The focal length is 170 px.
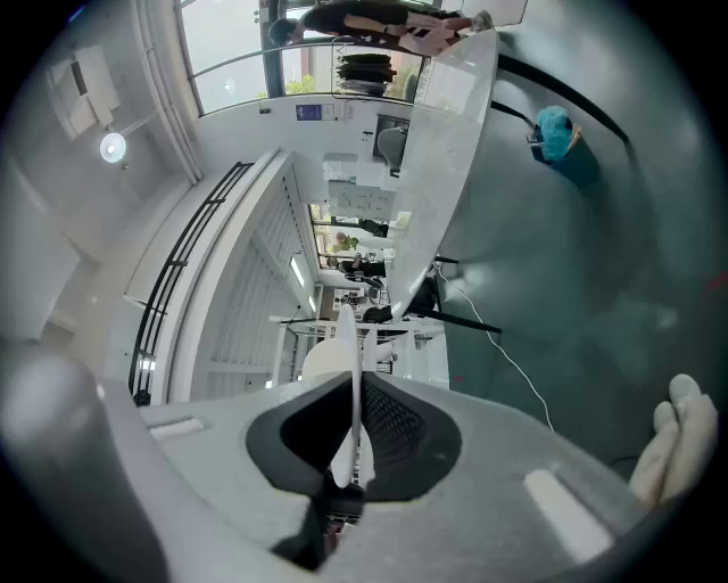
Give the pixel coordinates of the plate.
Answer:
[328,360]

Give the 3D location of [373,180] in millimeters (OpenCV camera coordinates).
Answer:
(225, -2075, 2964)

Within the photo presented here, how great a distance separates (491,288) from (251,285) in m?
3.21

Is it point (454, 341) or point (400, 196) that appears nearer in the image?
point (400, 196)

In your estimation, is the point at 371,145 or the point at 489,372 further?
the point at 371,145

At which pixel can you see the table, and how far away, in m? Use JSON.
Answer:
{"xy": [444, 148], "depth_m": 0.406}

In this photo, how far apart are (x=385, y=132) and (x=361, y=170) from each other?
1523mm

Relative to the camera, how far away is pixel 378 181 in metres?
2.98

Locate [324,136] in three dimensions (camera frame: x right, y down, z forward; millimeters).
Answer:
(-693, -2857, 2548)

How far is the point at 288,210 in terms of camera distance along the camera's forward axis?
3.83 m

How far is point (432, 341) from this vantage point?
79.11 inches

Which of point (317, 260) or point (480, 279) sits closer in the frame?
point (480, 279)

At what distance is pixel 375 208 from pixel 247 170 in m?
2.93

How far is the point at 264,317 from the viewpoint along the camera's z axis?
310.3 cm

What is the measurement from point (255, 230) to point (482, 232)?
9.202 ft

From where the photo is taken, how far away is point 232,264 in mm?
1728

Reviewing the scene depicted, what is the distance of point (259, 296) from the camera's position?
2912 mm

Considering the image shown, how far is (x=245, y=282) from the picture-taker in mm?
2430

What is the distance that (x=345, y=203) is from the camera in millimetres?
3502
